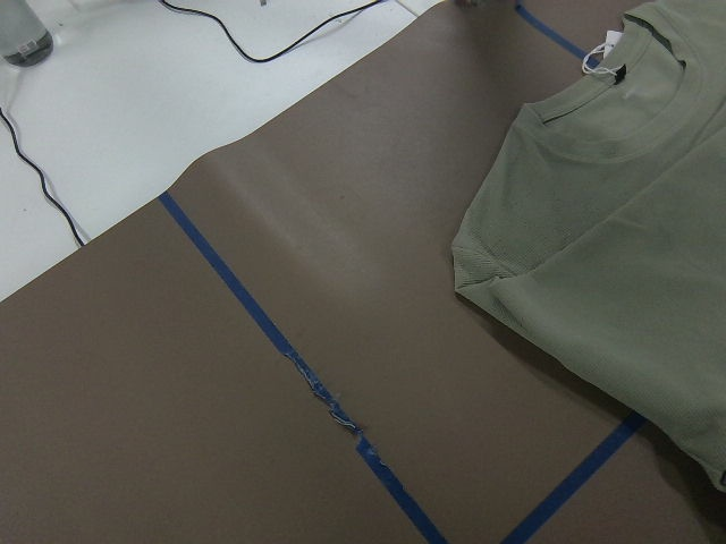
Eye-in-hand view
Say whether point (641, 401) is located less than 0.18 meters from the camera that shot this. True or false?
False
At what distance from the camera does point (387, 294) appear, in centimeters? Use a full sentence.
The estimated depth of point (387, 294) from the camera is 42.5 centimeters.
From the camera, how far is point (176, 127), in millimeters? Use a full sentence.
Measured from the camera, point (176, 127) is 655 millimeters away.
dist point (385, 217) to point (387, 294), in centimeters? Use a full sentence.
Taking depth into account, point (385, 217) and point (387, 294) are 7.2 centimeters apart.
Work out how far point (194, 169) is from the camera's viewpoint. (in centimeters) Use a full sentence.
The z-distance from the camera to point (194, 169) is 49.3 centimeters.
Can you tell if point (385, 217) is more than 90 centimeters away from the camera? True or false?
False
